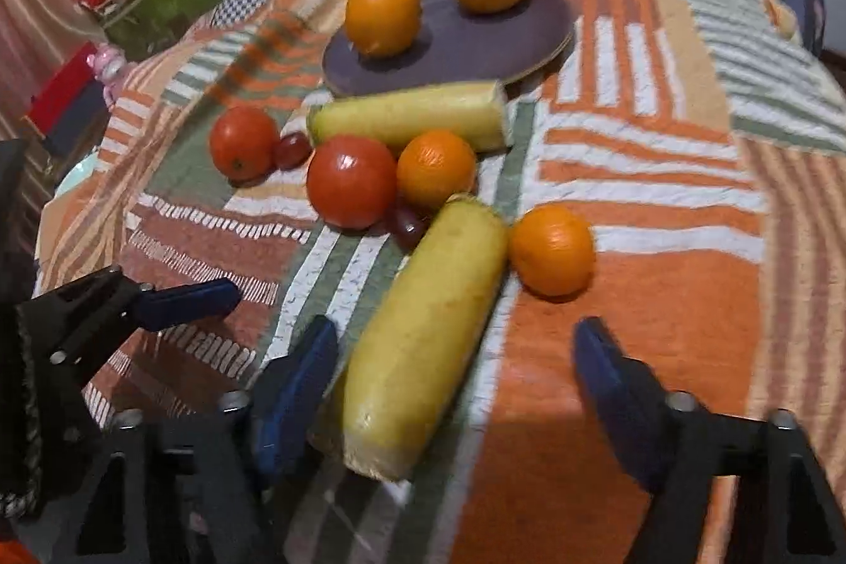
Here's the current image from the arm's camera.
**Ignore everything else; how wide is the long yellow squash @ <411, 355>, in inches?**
1.4 in

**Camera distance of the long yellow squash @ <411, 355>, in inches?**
4.4 in

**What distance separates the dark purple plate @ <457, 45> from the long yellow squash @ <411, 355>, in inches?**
9.1 in

